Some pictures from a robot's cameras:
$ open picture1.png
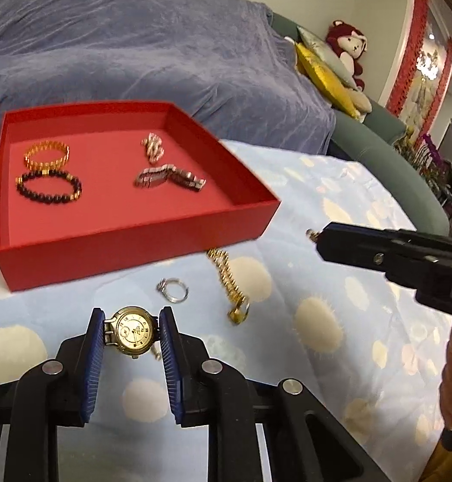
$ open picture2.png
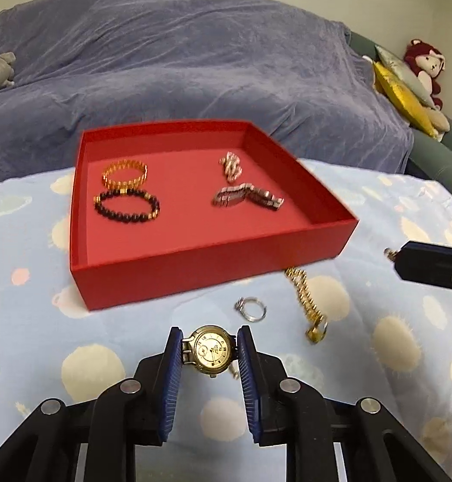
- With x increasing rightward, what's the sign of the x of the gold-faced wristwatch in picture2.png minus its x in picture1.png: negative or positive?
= positive
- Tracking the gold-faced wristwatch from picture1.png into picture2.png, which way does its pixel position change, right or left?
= right
